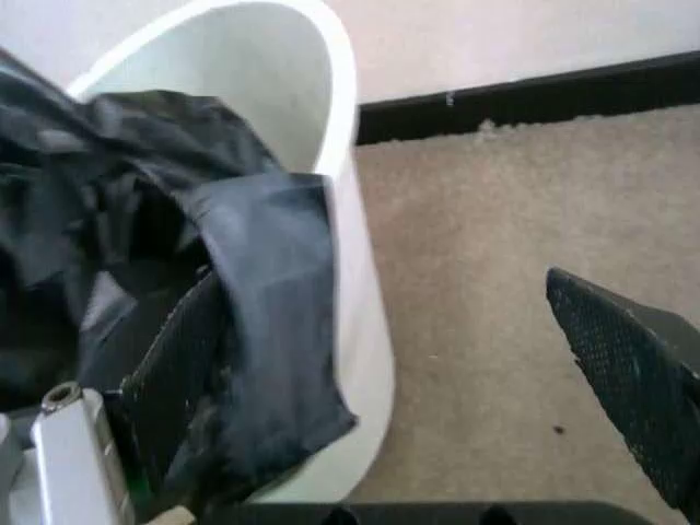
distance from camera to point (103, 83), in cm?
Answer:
Maybe 27.6 cm.
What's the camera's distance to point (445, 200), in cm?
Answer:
Depth: 47.1 cm.
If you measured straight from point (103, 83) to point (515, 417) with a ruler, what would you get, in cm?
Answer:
Around 41.8 cm, point to point.
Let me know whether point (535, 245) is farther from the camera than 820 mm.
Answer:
no
